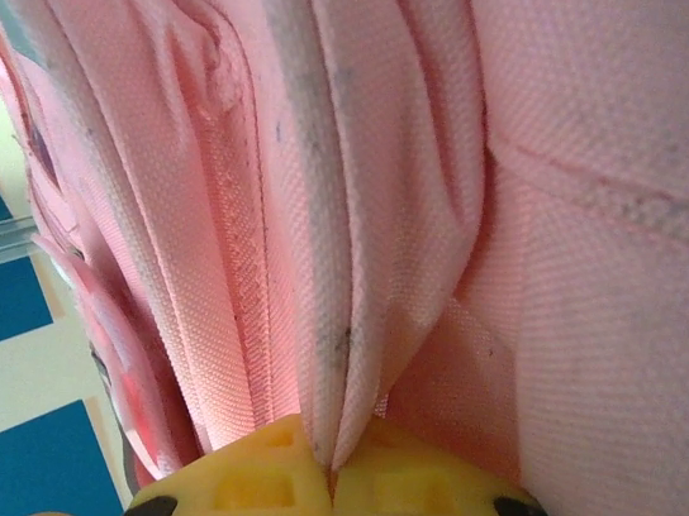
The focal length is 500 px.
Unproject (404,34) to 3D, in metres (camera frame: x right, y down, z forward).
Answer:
(0.008, -0.028, 0.063)

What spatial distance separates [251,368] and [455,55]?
0.069 m

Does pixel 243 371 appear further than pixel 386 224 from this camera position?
Yes

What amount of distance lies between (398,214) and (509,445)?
42 mm

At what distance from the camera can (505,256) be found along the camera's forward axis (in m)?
0.070

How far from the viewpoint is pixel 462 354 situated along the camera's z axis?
83mm

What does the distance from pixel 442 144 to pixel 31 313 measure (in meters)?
0.717

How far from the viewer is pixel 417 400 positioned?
0.092 metres

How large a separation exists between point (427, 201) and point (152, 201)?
0.159 ft

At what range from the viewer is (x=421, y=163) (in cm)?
6.8

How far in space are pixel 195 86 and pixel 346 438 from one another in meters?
0.062

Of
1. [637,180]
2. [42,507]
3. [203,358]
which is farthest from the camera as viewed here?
[42,507]

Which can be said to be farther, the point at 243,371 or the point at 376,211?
the point at 243,371

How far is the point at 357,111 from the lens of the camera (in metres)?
0.062

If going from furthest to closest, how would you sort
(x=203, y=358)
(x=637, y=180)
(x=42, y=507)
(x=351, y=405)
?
(x=42, y=507)
(x=203, y=358)
(x=351, y=405)
(x=637, y=180)

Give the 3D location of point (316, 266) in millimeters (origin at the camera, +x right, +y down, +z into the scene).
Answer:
(-4, 1, 67)

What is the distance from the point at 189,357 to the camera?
0.097 metres

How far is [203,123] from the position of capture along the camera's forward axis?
8.6cm

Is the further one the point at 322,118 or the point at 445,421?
the point at 445,421

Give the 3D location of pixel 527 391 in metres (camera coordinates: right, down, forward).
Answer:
(0.025, 0.018, 0.068)

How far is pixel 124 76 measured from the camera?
8.2 cm

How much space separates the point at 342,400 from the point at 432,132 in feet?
0.133

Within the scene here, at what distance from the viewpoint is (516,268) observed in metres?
0.069
